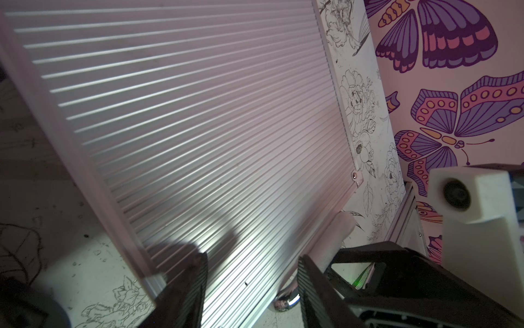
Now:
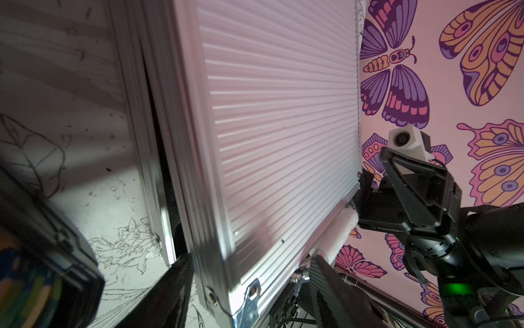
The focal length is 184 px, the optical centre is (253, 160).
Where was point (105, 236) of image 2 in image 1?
[101, 301]
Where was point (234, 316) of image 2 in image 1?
out of view
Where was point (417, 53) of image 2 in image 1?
out of view
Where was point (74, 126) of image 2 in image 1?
[41, 207]
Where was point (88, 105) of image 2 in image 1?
[50, 184]
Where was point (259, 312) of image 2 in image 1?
out of view
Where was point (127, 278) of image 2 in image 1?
out of view
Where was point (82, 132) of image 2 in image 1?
[50, 209]
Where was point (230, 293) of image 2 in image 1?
out of view
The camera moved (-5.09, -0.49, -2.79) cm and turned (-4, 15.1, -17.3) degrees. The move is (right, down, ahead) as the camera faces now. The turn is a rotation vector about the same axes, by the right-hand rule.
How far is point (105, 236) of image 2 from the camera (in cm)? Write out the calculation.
Same point in image 1: (101, 301)
Lens distortion: small, but non-square pixels can throw off triangulation
Depth by eye ≈ 11.9 cm
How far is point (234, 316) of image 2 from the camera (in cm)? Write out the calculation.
Same point in image 1: out of view, so can't triangulate
Depth by eye ≈ 8.9 cm
